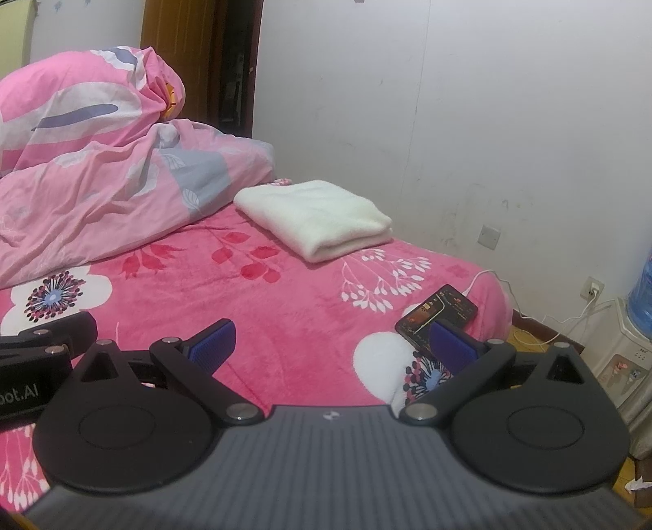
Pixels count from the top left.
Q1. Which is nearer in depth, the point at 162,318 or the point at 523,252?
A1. The point at 162,318 and the point at 523,252 differ in depth, and the closer of them is the point at 162,318.

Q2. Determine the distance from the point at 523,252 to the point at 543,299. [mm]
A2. Taking depth into account, the point at 523,252 and the point at 543,299 are 222 mm apart.

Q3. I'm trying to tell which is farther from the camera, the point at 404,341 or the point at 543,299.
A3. Looking at the point at 404,341 and the point at 543,299, the one further back is the point at 543,299.

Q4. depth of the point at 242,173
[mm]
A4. The point at 242,173 appears at a camera distance of 684 mm.

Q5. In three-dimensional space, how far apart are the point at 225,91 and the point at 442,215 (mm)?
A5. The point at 225,91 and the point at 442,215 sit about 2121 mm from each other.

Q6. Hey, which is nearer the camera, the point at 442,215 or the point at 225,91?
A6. From the camera's viewpoint, the closer of the point at 442,215 and the point at 225,91 is the point at 442,215.

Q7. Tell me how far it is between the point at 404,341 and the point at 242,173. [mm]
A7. The estimated distance from the point at 242,173 to the point at 404,341 is 538 mm.

